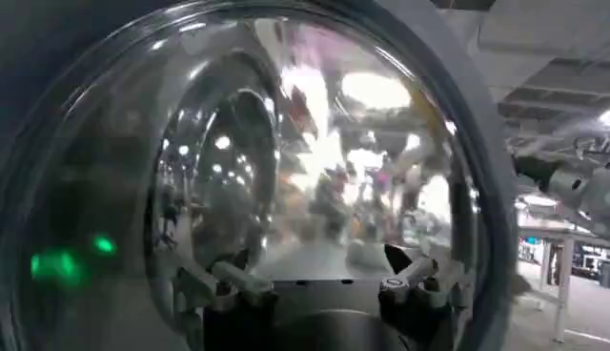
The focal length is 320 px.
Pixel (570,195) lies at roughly 63.7 centimeters from the camera.
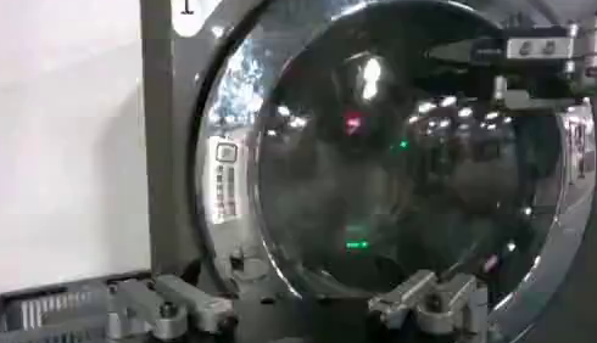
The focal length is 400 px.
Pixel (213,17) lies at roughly 51.4 centimeters from the camera.
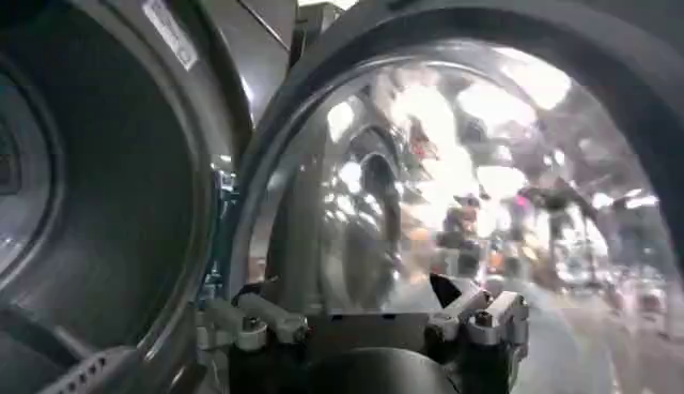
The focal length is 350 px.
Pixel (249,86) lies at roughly 50.6 centimeters from the camera.
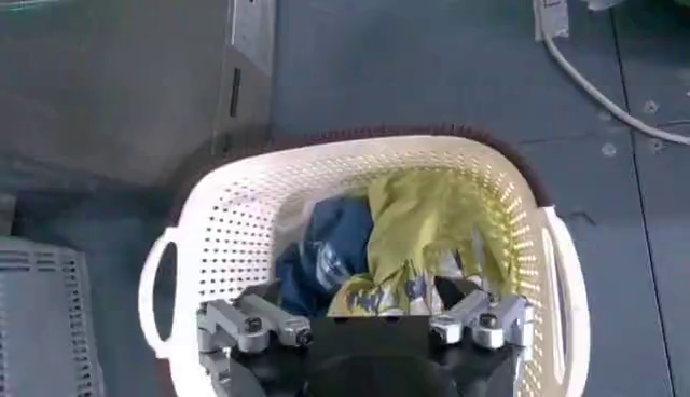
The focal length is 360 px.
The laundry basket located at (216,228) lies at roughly 50.4 centimeters from the camera.
